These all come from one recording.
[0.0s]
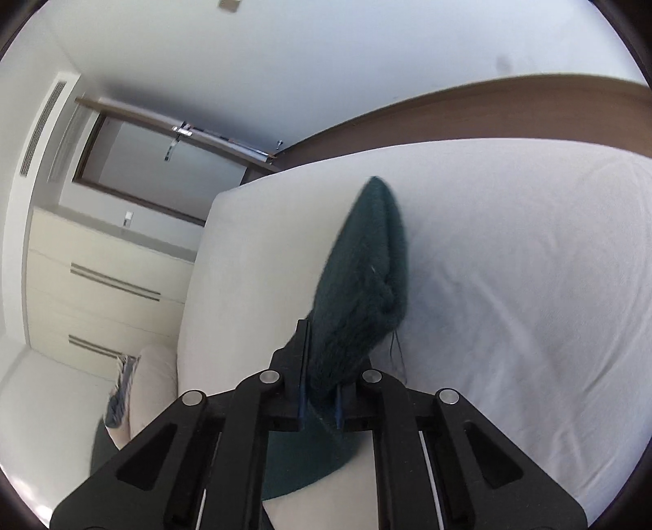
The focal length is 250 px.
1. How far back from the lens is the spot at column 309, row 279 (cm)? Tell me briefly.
Roughly 26.2 centimetres from the viewpoint.
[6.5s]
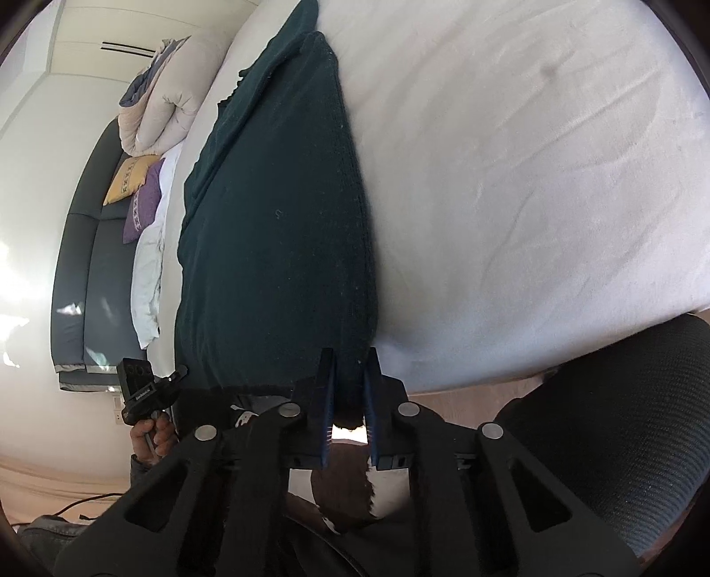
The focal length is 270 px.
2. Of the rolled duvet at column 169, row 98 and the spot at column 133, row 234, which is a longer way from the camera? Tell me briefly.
I think the spot at column 133, row 234.
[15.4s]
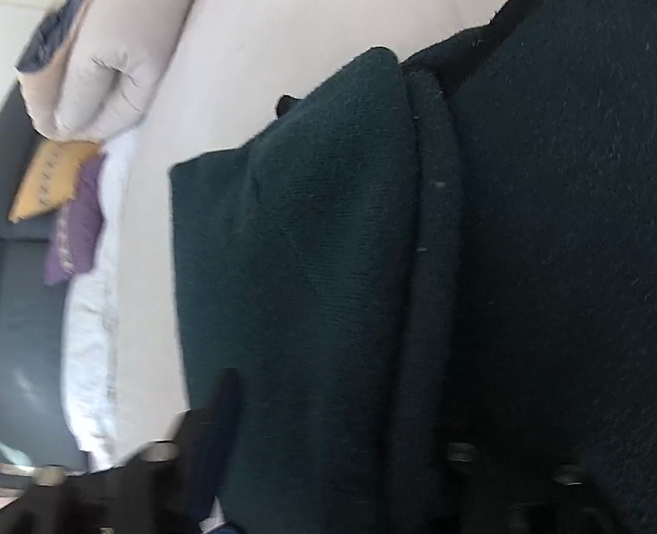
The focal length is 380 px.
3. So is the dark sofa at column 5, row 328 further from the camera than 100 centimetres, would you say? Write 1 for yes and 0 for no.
1
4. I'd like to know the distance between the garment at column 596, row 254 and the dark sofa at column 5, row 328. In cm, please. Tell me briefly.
That's roughly 199.7 centimetres.
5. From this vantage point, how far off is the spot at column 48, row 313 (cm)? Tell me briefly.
Estimated at 135.7 centimetres.
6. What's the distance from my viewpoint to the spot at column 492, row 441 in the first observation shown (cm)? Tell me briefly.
5.3 centimetres or so.
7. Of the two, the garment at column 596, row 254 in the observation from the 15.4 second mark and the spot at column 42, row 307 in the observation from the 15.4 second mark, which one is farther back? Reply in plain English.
Looks like the spot at column 42, row 307 in the observation from the 15.4 second mark.
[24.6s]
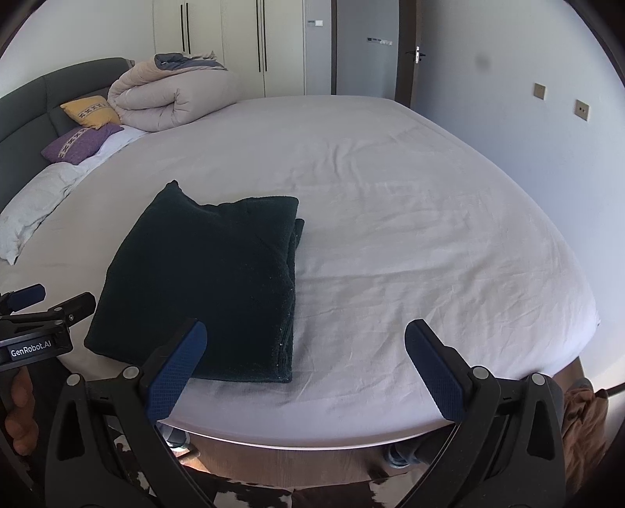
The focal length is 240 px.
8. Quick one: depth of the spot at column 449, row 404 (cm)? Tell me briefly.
It's 7.0 centimetres away.
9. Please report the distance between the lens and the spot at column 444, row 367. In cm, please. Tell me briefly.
Depth: 7.9 centimetres.
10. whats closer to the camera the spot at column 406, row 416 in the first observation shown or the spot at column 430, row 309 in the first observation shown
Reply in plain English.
Closer: the spot at column 406, row 416 in the first observation shown
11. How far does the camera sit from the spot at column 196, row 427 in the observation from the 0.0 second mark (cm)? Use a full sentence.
The camera is 6.1 centimetres from the spot at column 196, row 427 in the observation from the 0.0 second mark.
